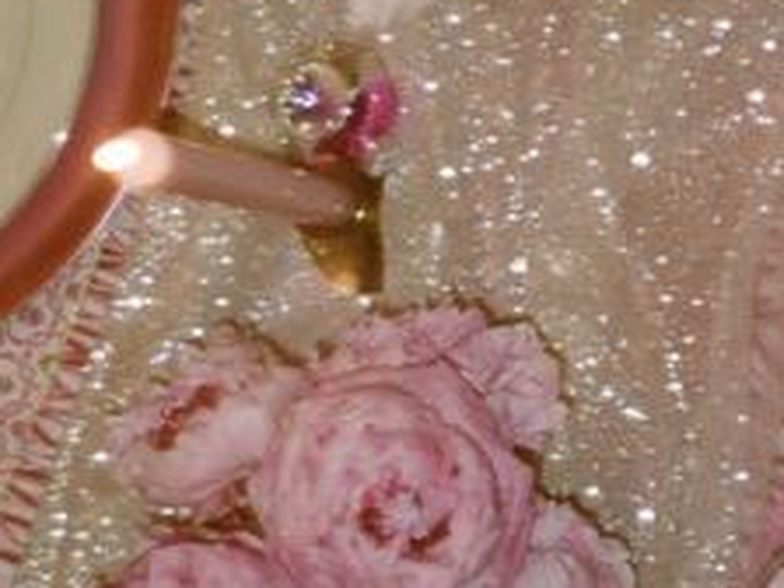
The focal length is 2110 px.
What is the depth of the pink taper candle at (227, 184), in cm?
100.0
